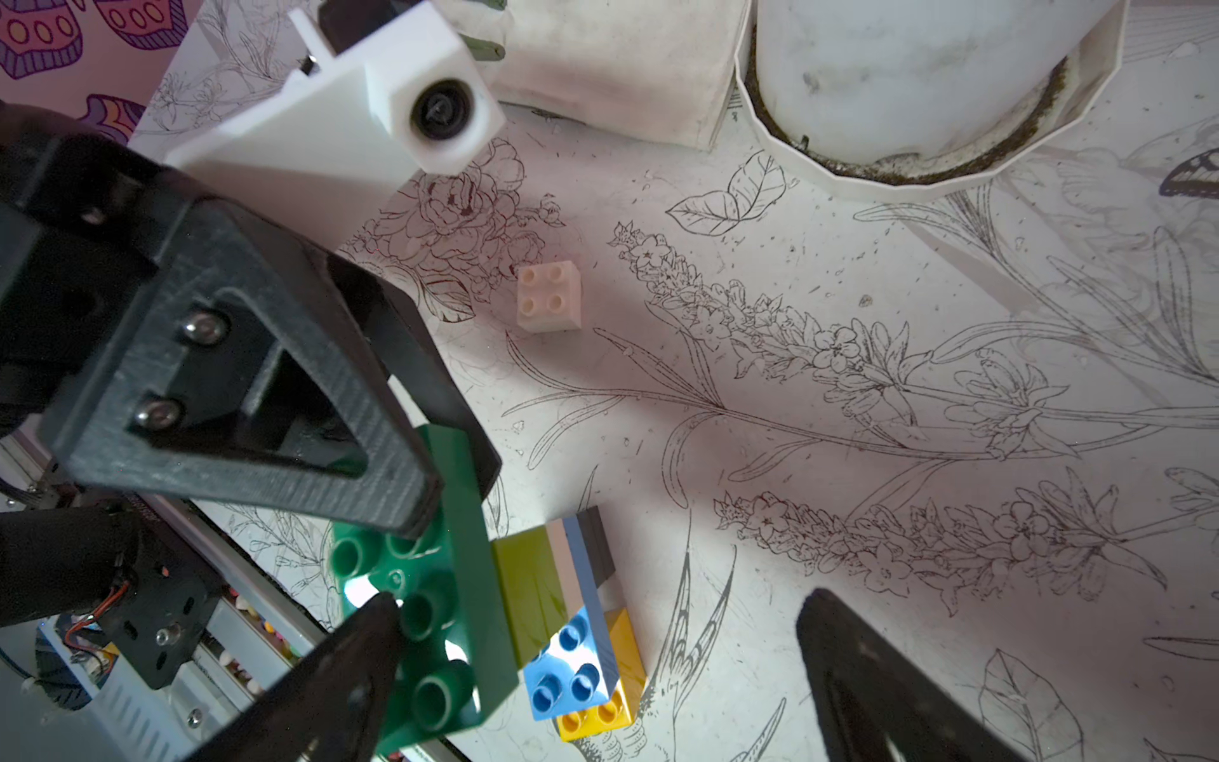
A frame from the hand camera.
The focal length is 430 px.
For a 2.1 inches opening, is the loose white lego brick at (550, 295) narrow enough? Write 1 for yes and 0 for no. 1
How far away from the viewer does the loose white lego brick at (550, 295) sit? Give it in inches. about 9.3 inches
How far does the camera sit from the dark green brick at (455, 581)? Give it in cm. about 9.7 centimeters
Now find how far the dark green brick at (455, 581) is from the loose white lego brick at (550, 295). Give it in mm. about 163 millimeters
